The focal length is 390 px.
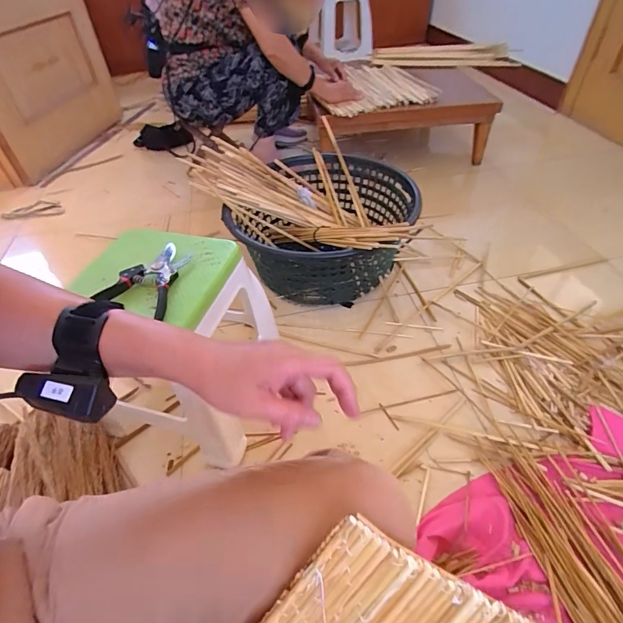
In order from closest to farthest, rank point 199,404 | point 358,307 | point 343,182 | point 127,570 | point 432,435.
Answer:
point 127,570, point 199,404, point 432,435, point 358,307, point 343,182

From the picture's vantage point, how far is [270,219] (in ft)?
3.60

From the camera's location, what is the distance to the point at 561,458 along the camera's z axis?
702 millimetres

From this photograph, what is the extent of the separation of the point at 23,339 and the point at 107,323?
7.5 cm

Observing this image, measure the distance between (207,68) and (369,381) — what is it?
120.4cm

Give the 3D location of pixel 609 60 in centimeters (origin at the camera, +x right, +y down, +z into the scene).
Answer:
(118.2, -99.5, 154.2)

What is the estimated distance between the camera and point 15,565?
30.1 cm

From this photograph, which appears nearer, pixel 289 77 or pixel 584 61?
pixel 289 77

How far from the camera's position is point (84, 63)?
1.93 metres

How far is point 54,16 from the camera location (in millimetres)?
1738

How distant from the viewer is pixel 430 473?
715mm

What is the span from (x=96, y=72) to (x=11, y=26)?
18.10 inches

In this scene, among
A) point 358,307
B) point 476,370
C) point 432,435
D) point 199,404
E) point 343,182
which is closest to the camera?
point 199,404

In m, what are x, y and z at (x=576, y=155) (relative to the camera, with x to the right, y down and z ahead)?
(1.140, -0.669, 1.670)

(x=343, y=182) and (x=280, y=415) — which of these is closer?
(x=280, y=415)

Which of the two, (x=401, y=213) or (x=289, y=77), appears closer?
(x=401, y=213)

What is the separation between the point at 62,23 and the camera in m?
1.75

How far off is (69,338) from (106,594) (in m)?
0.20

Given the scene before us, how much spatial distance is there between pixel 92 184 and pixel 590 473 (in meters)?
1.98

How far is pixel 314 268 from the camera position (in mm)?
909

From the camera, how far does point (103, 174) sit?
1743mm

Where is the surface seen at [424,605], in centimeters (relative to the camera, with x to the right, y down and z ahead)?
(7.7, 19.9, 26.3)

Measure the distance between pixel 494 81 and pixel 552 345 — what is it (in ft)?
4.89
